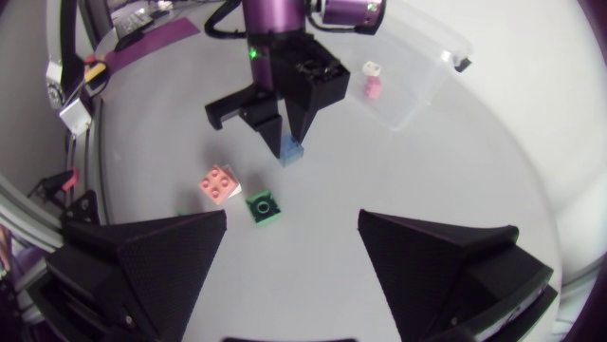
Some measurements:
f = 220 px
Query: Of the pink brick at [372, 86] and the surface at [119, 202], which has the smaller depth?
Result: The surface at [119, 202]
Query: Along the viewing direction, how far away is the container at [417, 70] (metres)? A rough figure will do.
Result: 0.24 metres
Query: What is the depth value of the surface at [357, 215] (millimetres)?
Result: 257 millimetres
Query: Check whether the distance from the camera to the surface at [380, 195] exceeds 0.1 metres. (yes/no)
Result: Yes
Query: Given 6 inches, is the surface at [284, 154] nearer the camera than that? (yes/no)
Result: No
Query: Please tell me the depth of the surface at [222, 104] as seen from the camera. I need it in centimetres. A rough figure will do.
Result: 19 centimetres
